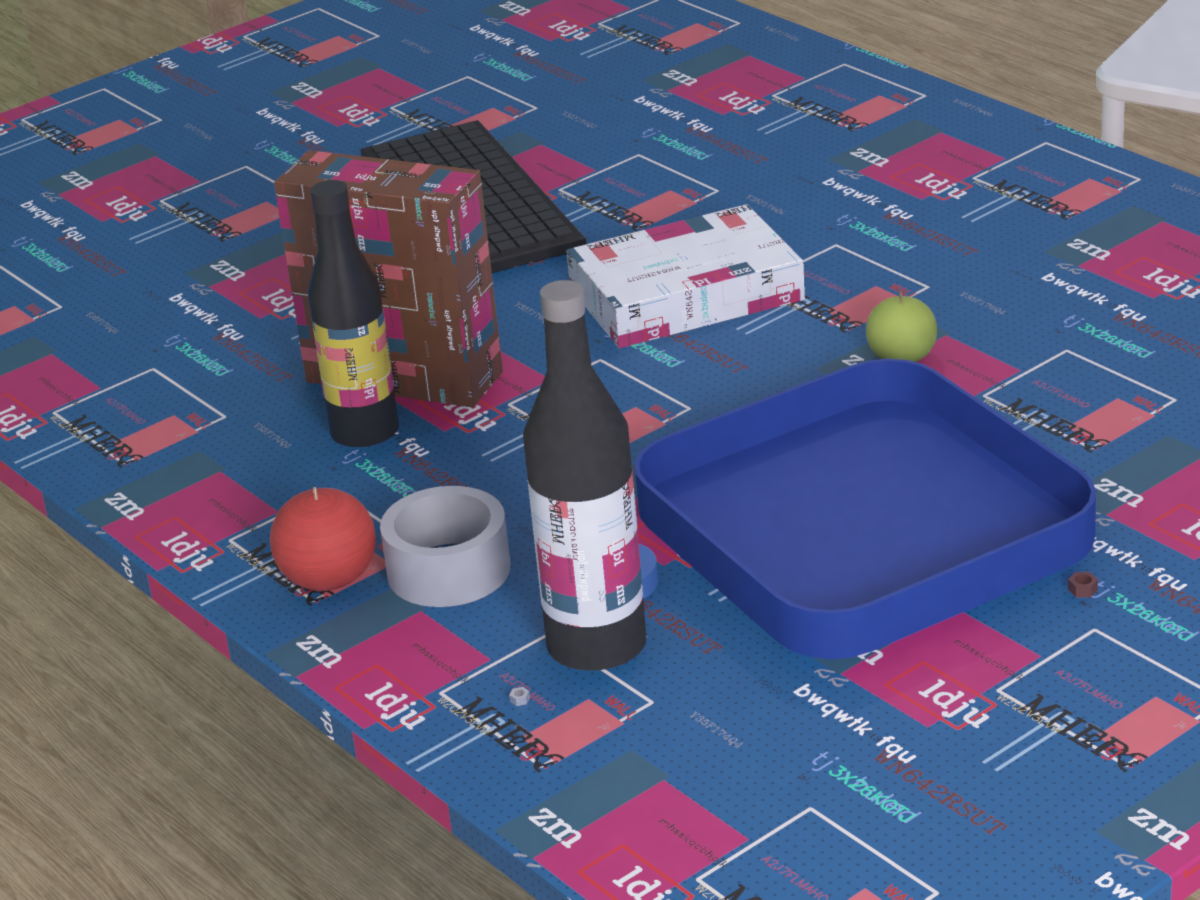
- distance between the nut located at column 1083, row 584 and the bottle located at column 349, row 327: 0.64 meters.
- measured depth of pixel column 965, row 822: 1.81 meters.
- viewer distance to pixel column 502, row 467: 2.24 meters.
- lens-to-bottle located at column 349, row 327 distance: 2.22 meters.
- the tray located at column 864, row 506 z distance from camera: 2.14 meters.
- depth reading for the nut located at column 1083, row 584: 2.01 meters.
